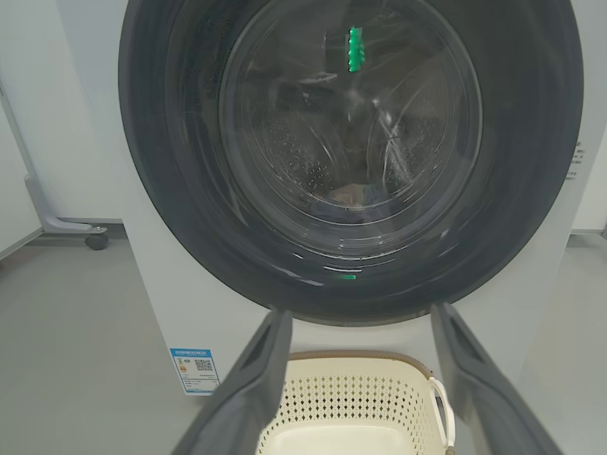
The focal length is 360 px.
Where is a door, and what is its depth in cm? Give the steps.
Pixel: (177, 177)
Edges: (133, 159), (567, 159)
Span in pixels = 567 - 133 = 434 px
True span ≈ 45.1 cm
Depth = focal length · true span / span in pixels = 360 · 45.1 / 434 = 37.4 cm
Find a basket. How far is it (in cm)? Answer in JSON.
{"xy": [354, 403], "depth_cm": 57.2}
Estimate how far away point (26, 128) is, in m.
0.843
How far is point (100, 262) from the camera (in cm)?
99.9
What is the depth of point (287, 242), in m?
0.473
